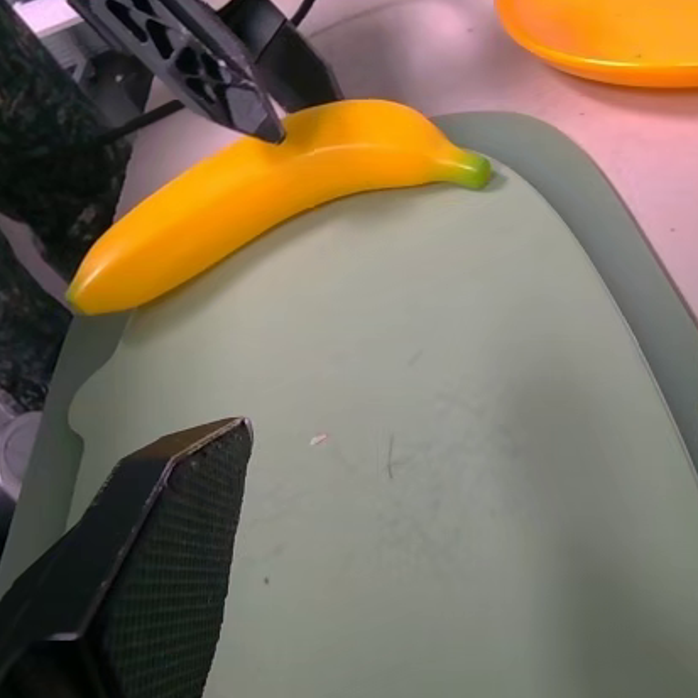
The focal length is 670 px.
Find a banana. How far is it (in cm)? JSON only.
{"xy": [345, 147], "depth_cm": 23.9}
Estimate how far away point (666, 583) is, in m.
0.144
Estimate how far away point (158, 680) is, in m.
0.068
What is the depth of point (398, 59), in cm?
33.5
